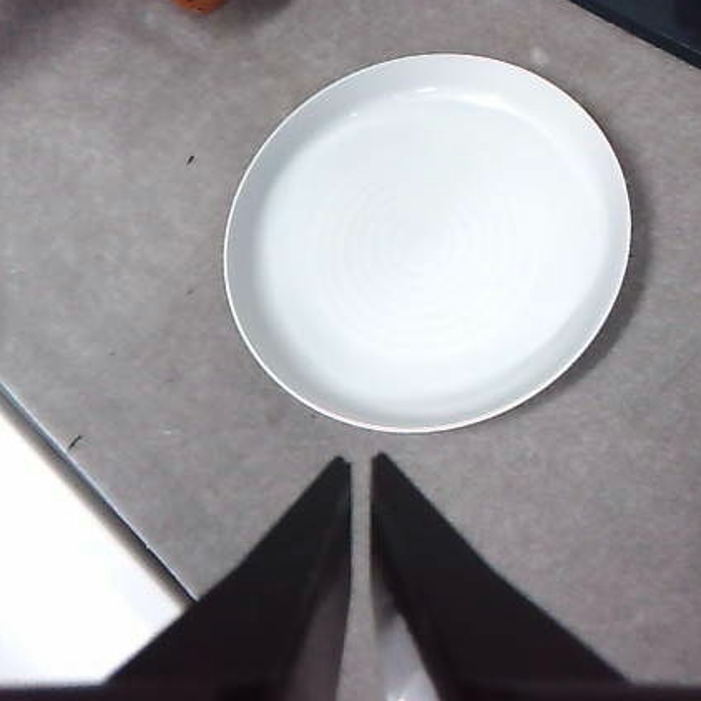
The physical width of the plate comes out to 18.7 centimetres.
